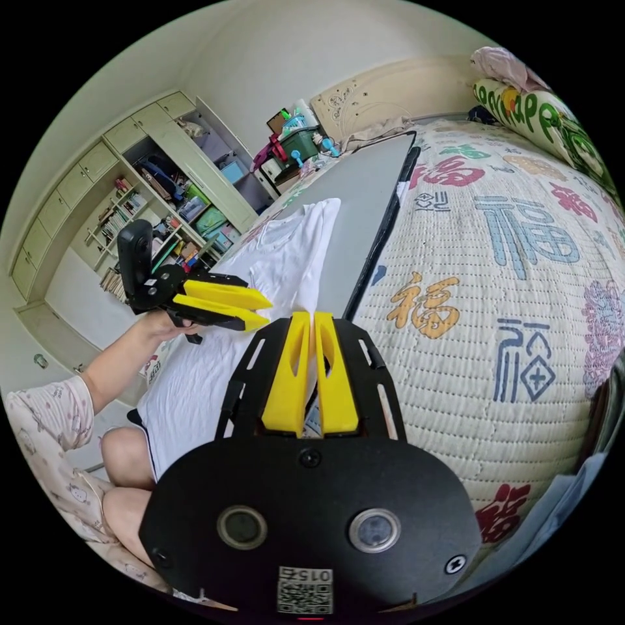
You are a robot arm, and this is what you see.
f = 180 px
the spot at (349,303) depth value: 0.267 m.
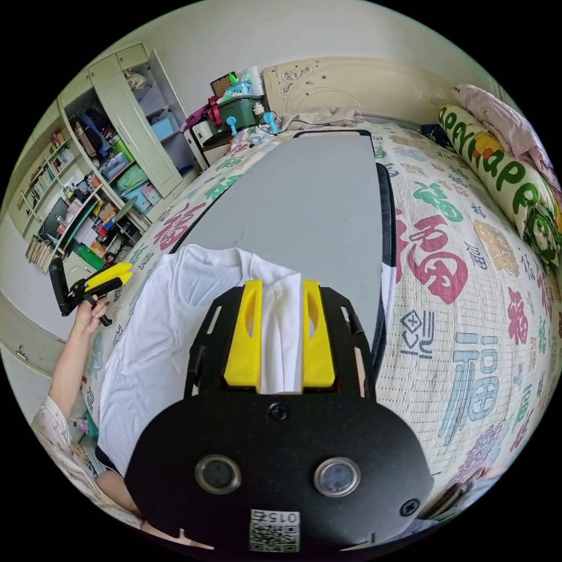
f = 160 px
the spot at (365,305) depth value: 0.290 m.
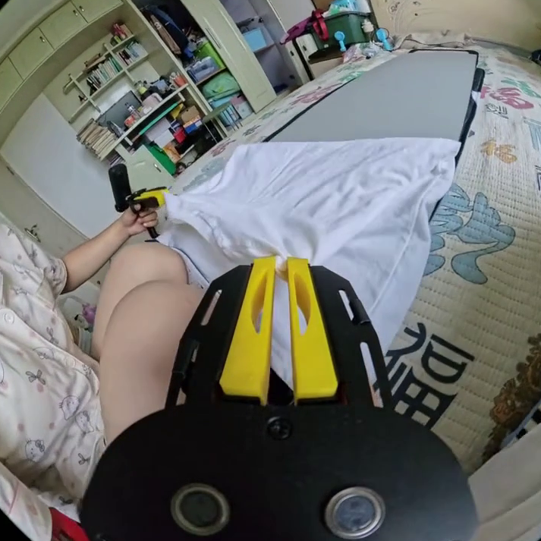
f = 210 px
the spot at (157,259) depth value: 0.512 m.
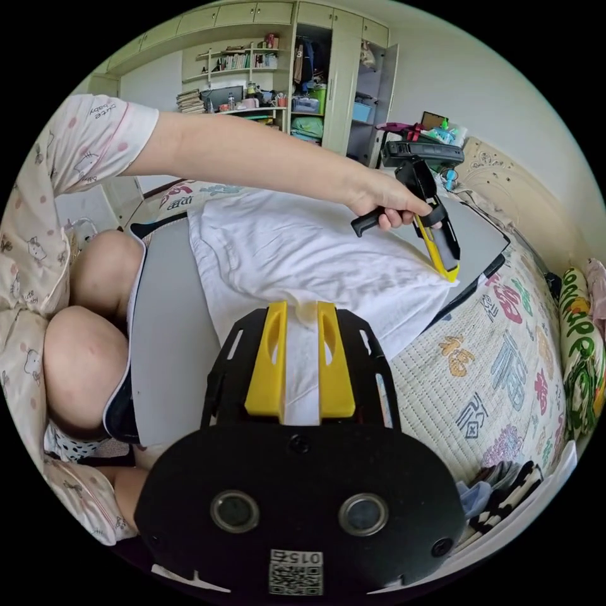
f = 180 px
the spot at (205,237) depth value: 0.442 m.
